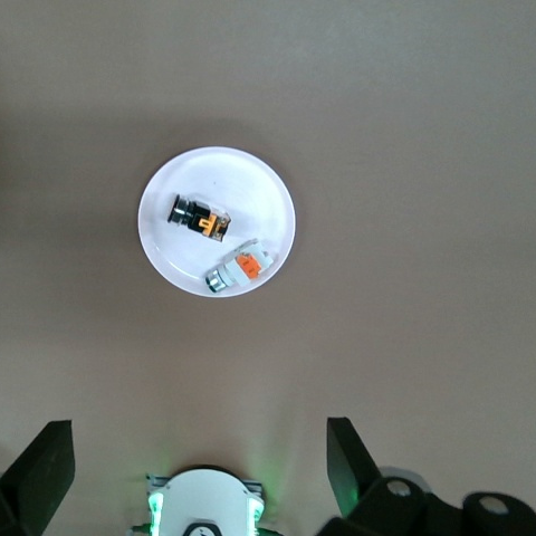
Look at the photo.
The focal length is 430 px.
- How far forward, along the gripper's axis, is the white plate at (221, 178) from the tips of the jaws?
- 13.7 in
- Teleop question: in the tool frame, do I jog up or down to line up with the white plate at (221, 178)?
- up
